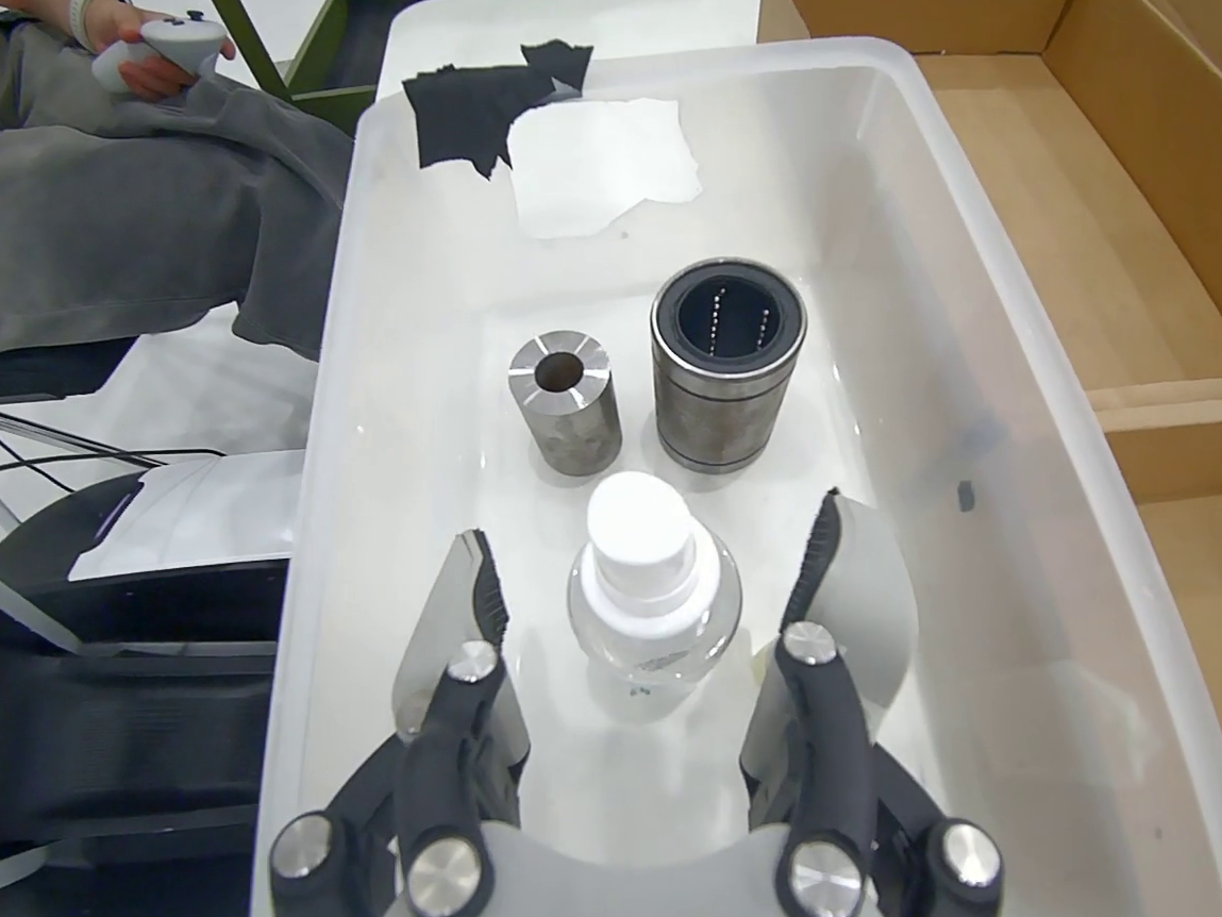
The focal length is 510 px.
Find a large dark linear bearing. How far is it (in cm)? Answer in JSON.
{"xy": [727, 370], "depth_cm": 15.8}
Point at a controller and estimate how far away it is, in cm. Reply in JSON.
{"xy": [166, 46], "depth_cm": 38.0}
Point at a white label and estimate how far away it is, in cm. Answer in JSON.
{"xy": [606, 169], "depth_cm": 20.0}
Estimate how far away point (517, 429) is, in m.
0.238
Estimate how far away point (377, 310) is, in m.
0.168
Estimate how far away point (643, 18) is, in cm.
35.0
